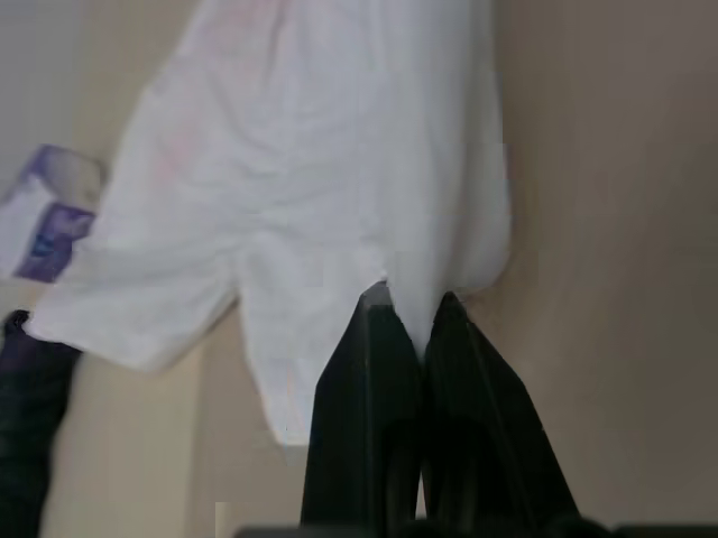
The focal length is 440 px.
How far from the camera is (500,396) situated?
0.06m

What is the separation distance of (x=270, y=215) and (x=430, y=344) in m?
0.19

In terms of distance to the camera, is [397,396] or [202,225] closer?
[397,396]

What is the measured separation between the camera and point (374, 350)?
6.6cm

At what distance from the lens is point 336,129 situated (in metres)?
0.22

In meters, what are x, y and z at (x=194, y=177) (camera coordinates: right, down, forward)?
(-0.106, -0.062, 0.296)

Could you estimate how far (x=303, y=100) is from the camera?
0.24 m

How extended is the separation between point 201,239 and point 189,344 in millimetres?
66

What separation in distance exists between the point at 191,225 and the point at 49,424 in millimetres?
256

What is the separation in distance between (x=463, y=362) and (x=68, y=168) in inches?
18.71

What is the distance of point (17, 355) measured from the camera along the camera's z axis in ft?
1.24

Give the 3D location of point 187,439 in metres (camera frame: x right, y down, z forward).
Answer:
(-0.106, 0.107, 0.282)

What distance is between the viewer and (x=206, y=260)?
26.7cm

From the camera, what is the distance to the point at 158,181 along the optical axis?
0.33 metres

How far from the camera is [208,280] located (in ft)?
0.86

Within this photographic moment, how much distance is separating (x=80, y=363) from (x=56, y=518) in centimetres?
13.0

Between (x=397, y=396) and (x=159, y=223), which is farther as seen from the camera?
(x=159, y=223)

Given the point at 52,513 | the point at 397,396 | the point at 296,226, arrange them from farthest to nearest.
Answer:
the point at 52,513 > the point at 296,226 > the point at 397,396

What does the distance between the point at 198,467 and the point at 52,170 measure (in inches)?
12.62

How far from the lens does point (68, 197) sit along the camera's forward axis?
1.346 ft

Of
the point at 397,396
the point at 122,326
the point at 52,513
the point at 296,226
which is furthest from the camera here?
the point at 52,513

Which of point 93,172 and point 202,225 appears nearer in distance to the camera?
point 202,225

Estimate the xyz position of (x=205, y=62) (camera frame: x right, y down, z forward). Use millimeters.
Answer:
(-106, -149, 315)
